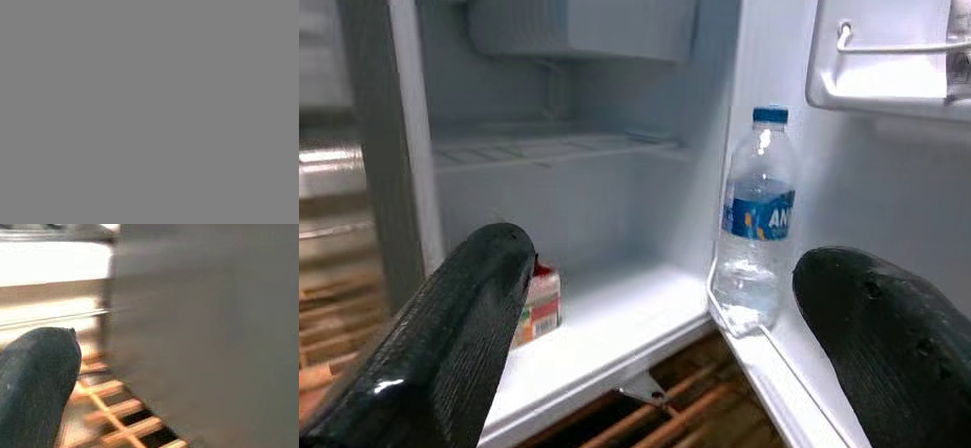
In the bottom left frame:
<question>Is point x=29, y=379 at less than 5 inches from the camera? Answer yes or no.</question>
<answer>Yes</answer>
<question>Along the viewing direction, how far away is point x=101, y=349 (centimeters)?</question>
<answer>58.0 centimeters</answer>
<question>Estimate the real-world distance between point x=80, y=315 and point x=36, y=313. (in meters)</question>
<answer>0.065 meters</answer>
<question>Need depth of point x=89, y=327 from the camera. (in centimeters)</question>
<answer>55.4 centimeters</answer>
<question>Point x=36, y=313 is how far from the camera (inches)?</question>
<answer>19.3 inches</answer>
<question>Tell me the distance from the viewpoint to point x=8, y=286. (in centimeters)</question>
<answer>44.8 centimeters</answer>
